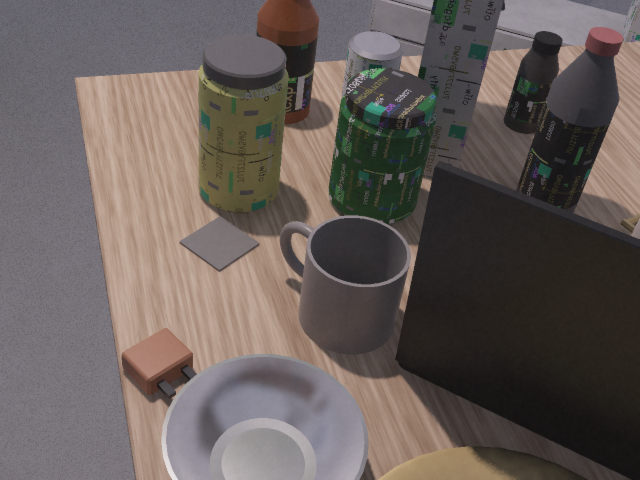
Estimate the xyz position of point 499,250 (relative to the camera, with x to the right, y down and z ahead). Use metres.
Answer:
(0.114, 0.007, 0.518)

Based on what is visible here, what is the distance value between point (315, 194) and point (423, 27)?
133.3cm

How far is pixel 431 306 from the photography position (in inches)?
23.16

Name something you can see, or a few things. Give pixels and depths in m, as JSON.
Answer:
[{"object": "jar", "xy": [382, 144], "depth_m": 0.721}, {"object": "mug", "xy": [352, 260], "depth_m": 0.705}]

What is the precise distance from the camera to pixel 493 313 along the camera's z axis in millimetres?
560

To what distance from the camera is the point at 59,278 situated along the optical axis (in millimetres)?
1857

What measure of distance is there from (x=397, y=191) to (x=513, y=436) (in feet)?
0.82

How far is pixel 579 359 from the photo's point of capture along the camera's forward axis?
54.6cm

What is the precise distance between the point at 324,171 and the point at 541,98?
26.4cm

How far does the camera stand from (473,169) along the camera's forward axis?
34.47 inches

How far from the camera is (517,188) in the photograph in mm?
842

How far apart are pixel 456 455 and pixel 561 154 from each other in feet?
1.08

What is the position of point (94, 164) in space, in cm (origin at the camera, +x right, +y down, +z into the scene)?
(-22.6, -7.6, 81.6)

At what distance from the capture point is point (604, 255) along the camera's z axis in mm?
478

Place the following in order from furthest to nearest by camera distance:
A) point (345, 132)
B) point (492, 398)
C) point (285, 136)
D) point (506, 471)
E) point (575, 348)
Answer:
point (285, 136)
point (345, 132)
point (492, 398)
point (506, 471)
point (575, 348)

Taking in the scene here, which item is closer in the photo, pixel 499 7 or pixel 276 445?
pixel 276 445

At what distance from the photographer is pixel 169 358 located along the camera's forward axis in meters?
0.62

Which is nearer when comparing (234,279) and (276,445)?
(276,445)
